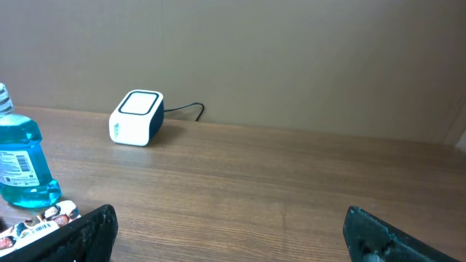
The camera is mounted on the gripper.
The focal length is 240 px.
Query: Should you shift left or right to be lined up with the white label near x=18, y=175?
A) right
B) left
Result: B
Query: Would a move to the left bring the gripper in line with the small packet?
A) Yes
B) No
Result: A
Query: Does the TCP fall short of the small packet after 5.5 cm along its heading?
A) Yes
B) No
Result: A
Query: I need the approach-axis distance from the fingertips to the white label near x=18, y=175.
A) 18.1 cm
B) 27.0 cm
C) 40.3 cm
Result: A
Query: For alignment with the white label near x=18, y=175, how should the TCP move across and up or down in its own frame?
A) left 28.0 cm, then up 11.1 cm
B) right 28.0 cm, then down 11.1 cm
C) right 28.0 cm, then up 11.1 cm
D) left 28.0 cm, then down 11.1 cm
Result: D
